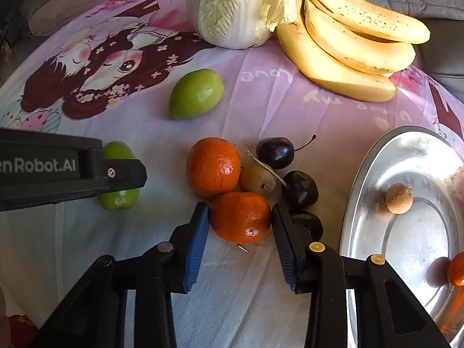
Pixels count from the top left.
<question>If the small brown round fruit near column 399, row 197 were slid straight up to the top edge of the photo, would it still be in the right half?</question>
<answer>Yes.</answer>
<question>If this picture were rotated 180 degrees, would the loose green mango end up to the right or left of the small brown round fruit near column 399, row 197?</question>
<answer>Right.</answer>
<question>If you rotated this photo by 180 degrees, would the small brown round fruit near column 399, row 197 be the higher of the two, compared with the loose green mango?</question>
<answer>Yes.</answer>
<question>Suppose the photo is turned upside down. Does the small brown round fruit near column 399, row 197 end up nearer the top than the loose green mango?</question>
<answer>Yes.</answer>
